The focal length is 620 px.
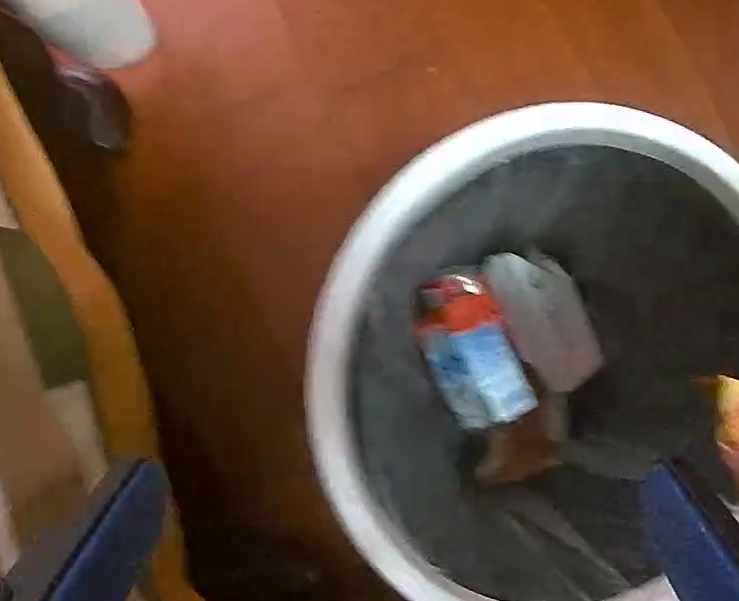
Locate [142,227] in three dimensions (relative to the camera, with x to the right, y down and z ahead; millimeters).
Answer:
(-207, -65, 533)

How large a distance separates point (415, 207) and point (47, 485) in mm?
182

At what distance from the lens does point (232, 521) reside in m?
0.519

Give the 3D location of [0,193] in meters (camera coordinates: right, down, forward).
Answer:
(-0.167, -0.047, 0.240)

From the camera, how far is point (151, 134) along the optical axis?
0.538m

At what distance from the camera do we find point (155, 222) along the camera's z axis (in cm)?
53.4

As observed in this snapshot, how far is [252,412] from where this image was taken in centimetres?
52.4

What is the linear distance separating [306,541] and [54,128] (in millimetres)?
419

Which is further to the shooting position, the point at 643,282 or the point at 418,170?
the point at 643,282

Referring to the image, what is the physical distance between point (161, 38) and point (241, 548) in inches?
18.98

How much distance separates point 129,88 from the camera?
0.541 metres

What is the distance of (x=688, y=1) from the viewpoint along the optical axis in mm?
545

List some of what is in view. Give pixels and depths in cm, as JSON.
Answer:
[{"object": "round white-rimmed trash bin", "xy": [728, 165], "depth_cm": 25.6}, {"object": "pale crumpled wrapper", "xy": [546, 317], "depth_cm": 44.0}]

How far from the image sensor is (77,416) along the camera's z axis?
0.751 feet

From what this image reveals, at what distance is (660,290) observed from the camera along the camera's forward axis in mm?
366

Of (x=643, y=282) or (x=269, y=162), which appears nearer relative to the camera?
(x=643, y=282)

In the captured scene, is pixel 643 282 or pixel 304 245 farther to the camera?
pixel 304 245

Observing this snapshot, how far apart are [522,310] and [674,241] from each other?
13.4cm
